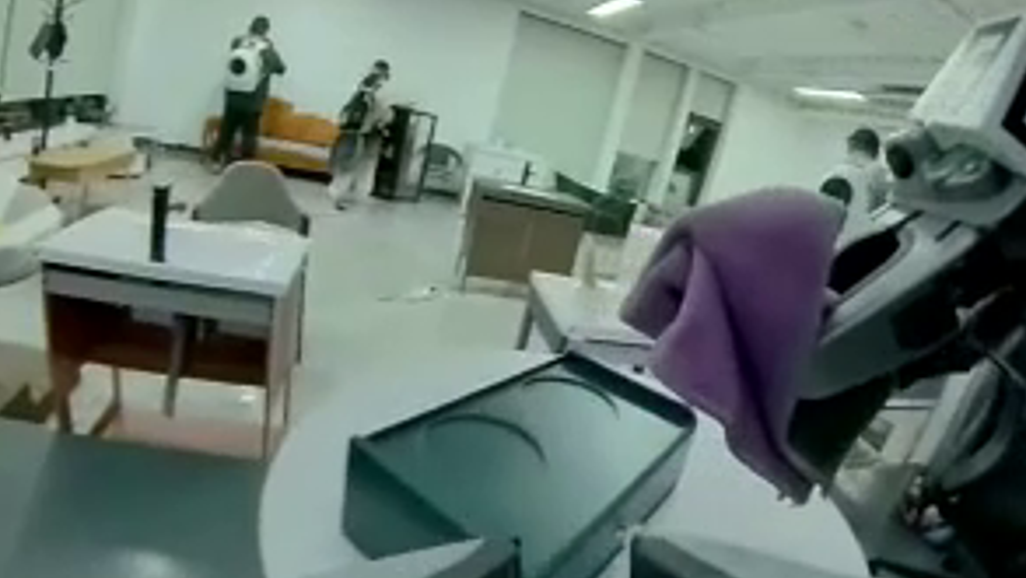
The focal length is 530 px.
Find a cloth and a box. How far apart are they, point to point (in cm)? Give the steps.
Cloth: pixel (737, 313), depth ~ 20.2 cm
Box: pixel (509, 492), depth ~ 30.3 cm
Gap across the image ~ 15.4 cm
Depth gap = 30.3 - 20.2 = 10.1 cm
Distance = sqrt(gap across the image**2 + depth gap**2) = sqrt(15.4**2 + 10.1**2) = 18.4 cm
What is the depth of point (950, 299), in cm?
18.5
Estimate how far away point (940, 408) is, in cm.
199.3
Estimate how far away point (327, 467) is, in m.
0.365
